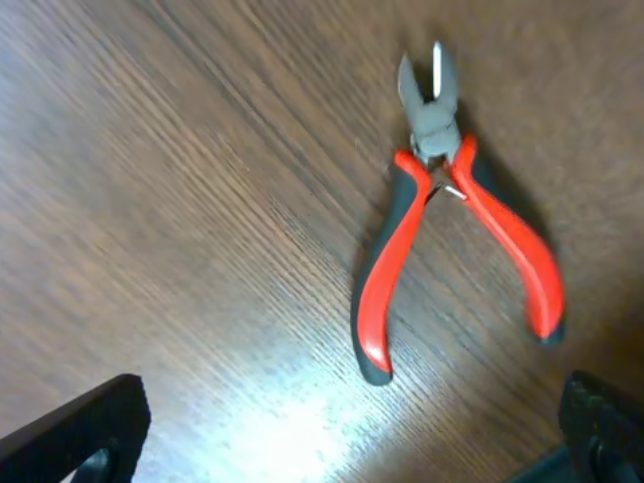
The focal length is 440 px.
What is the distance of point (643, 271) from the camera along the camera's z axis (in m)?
0.152

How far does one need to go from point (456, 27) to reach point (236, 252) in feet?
0.324

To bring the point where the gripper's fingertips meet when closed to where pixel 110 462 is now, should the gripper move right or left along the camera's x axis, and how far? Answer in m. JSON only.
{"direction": "left", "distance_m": 0.047}

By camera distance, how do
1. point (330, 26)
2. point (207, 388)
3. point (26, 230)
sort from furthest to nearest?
point (207, 388) > point (26, 230) > point (330, 26)

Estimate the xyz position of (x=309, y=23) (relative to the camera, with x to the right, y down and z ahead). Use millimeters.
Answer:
(-3, -63, 125)

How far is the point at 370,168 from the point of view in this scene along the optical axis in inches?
5.51

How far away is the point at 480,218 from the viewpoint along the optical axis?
5.63 inches

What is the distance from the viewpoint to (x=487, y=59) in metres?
0.128

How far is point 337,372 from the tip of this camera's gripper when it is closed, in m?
0.074

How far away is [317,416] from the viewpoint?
6.88 inches

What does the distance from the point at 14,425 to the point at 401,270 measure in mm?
160

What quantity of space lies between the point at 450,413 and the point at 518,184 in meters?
0.097

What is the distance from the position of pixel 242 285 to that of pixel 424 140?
7.8cm

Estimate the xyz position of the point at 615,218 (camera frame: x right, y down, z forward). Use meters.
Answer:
(0.104, -0.008, 0.146)

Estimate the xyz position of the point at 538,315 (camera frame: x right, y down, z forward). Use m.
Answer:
(0.075, 0.026, 0.146)

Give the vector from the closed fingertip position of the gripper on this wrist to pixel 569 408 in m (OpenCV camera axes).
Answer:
(0.046, 0.002, -0.007)

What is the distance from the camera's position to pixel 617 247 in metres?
0.149

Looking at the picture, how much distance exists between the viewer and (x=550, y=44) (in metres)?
0.126

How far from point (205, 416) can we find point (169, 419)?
0.046ft

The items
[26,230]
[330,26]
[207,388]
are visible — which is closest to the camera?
[330,26]

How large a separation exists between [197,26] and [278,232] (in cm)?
6.5

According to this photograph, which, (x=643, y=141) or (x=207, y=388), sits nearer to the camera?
(x=643, y=141)

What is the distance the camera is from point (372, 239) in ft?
0.485

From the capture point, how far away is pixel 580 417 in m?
0.083

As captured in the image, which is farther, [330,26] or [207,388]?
[207,388]

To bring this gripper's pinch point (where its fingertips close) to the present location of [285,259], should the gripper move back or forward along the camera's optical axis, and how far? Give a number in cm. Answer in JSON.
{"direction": "forward", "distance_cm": 5.6}
